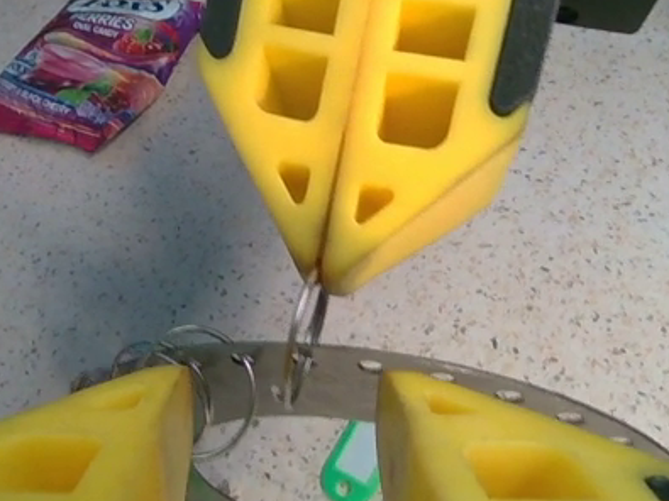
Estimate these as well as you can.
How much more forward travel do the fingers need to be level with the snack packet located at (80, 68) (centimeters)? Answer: Around 36.2 centimeters.
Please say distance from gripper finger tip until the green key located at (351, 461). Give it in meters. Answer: Around 0.192 meters.
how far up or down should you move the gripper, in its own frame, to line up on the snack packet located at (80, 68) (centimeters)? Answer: 7.5 centimeters down.
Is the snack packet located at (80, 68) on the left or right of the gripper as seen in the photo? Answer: Left.
